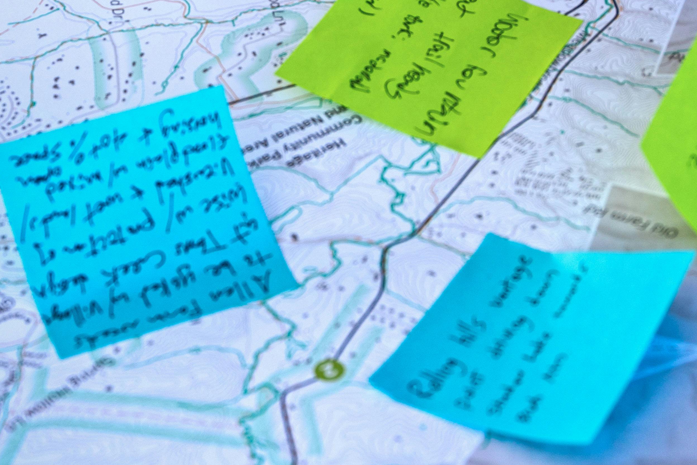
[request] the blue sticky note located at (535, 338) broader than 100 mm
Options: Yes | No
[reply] No
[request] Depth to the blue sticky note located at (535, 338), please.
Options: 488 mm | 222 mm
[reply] 488 mm
